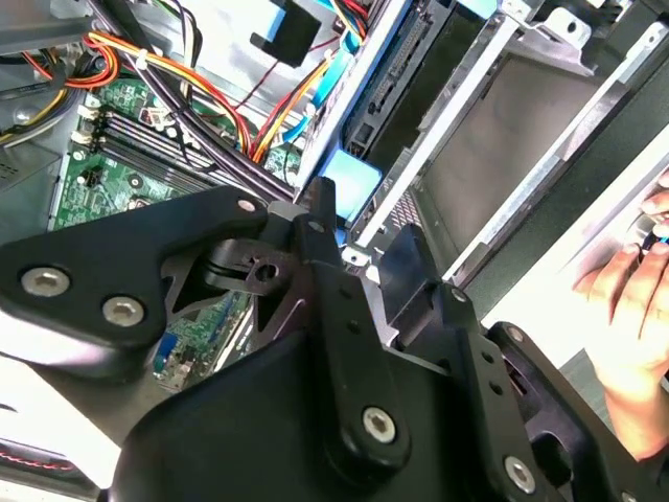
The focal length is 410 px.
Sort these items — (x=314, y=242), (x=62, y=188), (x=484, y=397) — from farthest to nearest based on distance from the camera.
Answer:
(x=62, y=188), (x=314, y=242), (x=484, y=397)

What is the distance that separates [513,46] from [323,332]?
0.199 metres

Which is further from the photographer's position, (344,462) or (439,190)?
(439,190)

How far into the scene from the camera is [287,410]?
68 mm

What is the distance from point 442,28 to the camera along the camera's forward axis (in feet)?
0.489

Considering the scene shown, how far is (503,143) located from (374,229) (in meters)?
0.106

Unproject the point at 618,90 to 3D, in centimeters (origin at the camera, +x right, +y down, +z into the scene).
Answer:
(10.2, -5.7, 14.6)

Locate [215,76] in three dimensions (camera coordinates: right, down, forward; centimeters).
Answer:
(-8.7, -12.7, 30.4)

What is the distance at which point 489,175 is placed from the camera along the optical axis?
239 mm

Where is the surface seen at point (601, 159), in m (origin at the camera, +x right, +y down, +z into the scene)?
(0.100, -0.033, 0.153)

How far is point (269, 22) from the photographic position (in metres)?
0.284

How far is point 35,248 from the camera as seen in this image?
68mm

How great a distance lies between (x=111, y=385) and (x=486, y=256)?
0.504ft

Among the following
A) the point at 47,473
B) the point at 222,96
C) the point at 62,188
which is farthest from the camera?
the point at 62,188

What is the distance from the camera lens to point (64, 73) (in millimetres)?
249

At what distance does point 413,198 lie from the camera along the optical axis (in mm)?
311

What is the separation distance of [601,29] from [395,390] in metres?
0.146

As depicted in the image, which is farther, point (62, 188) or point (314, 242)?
point (62, 188)

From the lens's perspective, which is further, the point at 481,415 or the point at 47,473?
the point at 47,473

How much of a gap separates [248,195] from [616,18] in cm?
13.5

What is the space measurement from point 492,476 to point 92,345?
66mm

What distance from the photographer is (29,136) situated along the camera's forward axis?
0.299m

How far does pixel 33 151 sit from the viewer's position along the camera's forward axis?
12.37 inches
